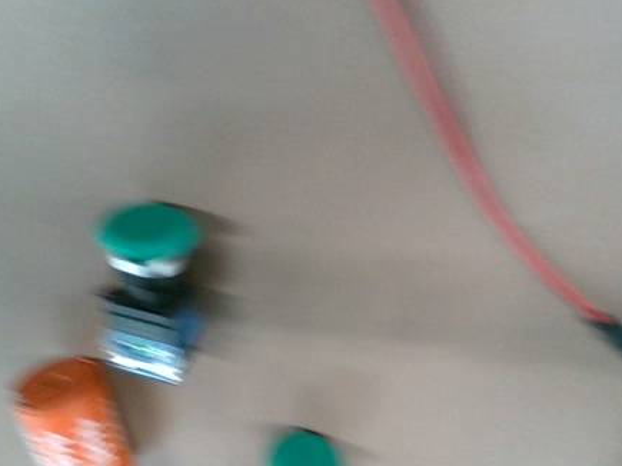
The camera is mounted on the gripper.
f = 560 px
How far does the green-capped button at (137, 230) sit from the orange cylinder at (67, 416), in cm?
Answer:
11.4 cm
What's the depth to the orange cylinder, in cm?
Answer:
27.9 cm
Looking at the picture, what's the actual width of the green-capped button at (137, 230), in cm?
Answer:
4.1 cm
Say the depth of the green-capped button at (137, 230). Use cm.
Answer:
22.6 cm
